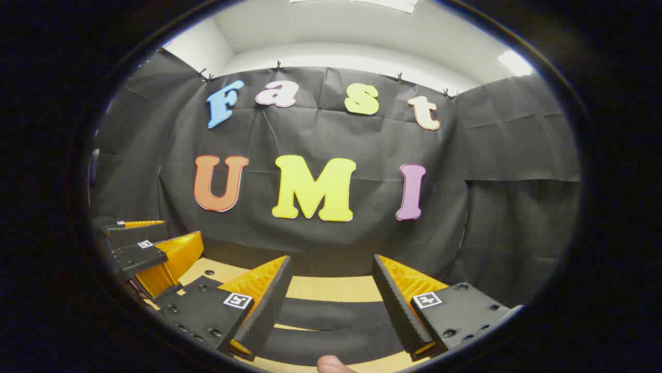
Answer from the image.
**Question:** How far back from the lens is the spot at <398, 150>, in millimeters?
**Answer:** 895

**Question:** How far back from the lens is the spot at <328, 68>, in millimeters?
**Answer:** 886

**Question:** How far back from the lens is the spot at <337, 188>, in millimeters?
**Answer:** 835

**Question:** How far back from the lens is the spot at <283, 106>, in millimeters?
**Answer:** 807

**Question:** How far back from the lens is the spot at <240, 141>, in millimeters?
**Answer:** 757

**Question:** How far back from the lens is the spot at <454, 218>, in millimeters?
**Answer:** 855

